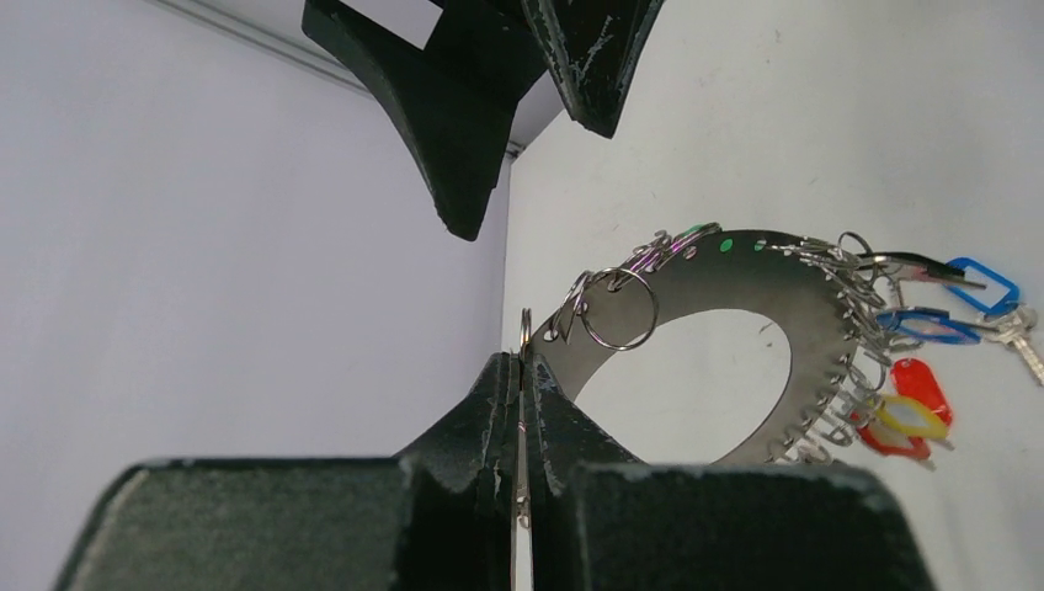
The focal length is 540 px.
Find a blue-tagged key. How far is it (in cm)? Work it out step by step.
Pixel: (995, 301)
Opposite edges: (970, 305), (991, 270)
Span in the image = √((991 − 970)² + (305 − 270)²) = 41 px
Real span ≈ 2.3 cm
Depth = focal length × real span ÷ span in the image = 540 × 2.3 ÷ 41 = 30.3 cm
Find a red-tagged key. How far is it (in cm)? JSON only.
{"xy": [915, 382], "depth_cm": 33.0}
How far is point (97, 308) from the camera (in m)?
0.604
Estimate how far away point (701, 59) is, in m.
0.603
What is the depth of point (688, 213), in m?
0.556
